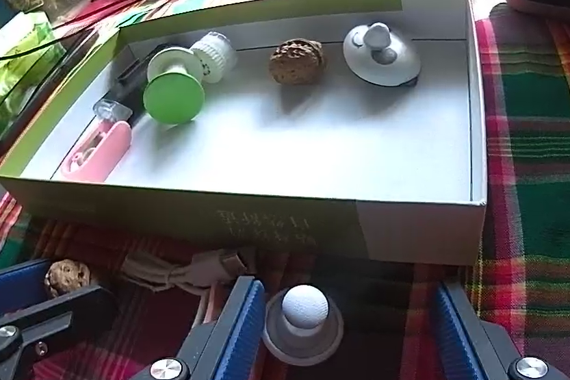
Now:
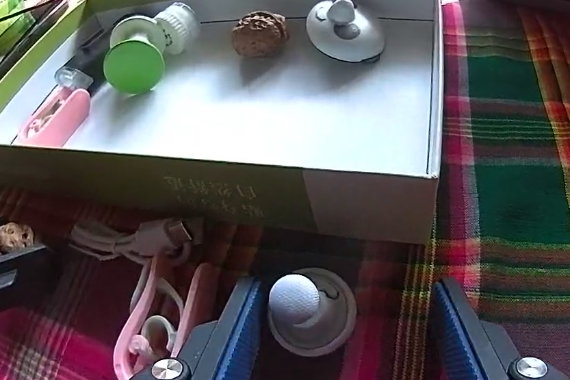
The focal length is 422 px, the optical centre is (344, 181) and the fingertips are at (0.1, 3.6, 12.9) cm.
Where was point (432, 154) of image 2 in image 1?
[477, 179]
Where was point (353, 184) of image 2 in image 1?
[404, 213]
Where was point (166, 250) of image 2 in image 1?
[222, 281]
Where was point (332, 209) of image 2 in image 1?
[383, 237]
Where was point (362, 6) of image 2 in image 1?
[396, 29]
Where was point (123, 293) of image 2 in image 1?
[181, 324]
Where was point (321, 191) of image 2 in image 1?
[373, 221]
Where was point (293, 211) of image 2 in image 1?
[346, 240]
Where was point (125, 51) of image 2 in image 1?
[164, 84]
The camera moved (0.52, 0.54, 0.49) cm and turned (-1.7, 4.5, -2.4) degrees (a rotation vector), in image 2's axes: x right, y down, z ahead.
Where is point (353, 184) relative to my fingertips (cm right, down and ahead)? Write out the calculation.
Match in image 1: (404, 213)
Lens distortion: small
Corrected for the turn = (404, 213) rotated by (1.7, -4.5, 2.4) degrees = (369, 202)
Disparity in y = 202 - 184 = 18 px
Pixels from centre = 202 - 181 = 21 px
Depth = (focal length · move down - pixels from centre · move ahead) / disparity = (422 · 0.54 - 21 · 0.49) / 18 = (227.88 - 10.29) / 18 = 217.59 / 18 = 12.1 cm
Right of the camera = (x - centre x) · depth / focal length = (353 - 344) · 12.1 / 422 = 0.3 cm
Down from the camera = (y - centre y) · depth / focal length = (184 - 181) · 12.1 / 422 = 0.1 cm
Offset = (right, down, depth) - fingertips = (0.3, 0.1, 12.1) - (0.1, 3.6, 12.9) = (0.2, -3.5, -0.8) cm
Would closing now pinch that exact spot? no
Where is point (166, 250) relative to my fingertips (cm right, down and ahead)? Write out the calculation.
Match in image 1: (222, 281)
Lens distortion: too large to triangulate
Estimated depth ≈ 13.1 cm
Right of the camera ≈ -5.9 cm
Down from the camera ≈ 2.3 cm
Offset = (right, down, depth) - fingertips = (-5.9, 2.3, 13.1) - (0.1, 3.6, 12.9) = (-6.0, -1.3, 0.2) cm
Would closing now pinch that exact spot? no
